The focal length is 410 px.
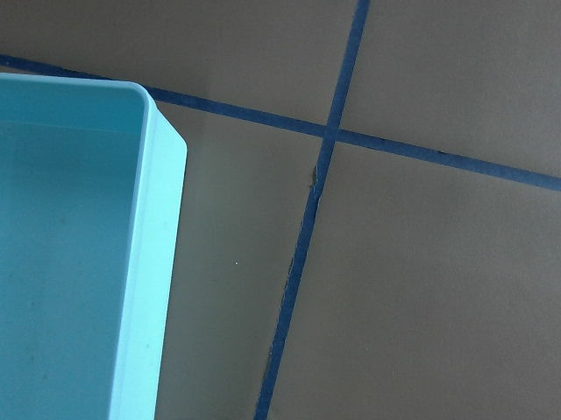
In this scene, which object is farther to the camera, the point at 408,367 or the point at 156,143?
the point at 408,367

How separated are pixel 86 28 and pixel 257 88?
0.160 m

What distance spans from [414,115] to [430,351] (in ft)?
0.615

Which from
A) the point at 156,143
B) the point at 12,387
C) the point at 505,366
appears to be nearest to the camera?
the point at 156,143

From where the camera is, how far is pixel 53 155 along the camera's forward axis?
0.343 m

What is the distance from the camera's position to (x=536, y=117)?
1.050 ft

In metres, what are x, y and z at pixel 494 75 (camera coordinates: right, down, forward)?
(0.171, -0.107, 0.324)

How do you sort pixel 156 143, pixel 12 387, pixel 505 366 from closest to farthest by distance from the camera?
pixel 156 143 → pixel 505 366 → pixel 12 387

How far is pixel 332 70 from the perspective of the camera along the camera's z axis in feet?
1.093

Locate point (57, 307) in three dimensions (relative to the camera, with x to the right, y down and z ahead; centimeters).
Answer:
(-18.6, 8.2, 33.7)

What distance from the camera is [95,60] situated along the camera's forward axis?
1.143 ft

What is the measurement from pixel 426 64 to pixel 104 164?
0.911 feet

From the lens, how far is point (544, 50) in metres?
0.322

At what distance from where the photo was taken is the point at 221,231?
33.3 centimetres

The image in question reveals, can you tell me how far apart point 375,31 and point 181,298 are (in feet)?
0.892

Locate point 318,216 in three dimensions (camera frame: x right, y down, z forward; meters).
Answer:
(0.030, 0.006, 0.328)

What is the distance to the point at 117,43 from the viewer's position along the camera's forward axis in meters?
0.348

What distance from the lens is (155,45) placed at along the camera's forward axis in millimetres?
345

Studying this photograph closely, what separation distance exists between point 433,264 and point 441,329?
0.167 feet

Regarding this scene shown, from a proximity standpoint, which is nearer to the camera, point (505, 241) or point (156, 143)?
point (156, 143)

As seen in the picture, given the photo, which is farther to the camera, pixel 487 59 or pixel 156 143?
pixel 487 59

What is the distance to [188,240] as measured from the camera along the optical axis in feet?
1.098

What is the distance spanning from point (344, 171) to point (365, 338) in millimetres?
135
